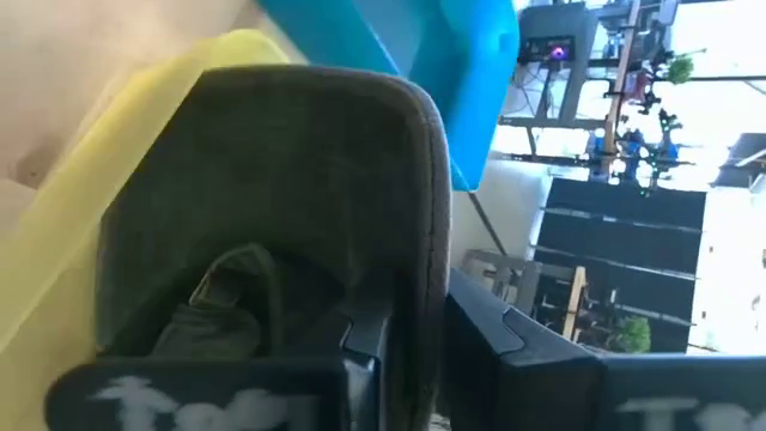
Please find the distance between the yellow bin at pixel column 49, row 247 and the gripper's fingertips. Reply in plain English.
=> Distance from the claw tips to the yellow bin is estimated at 13.3 cm.
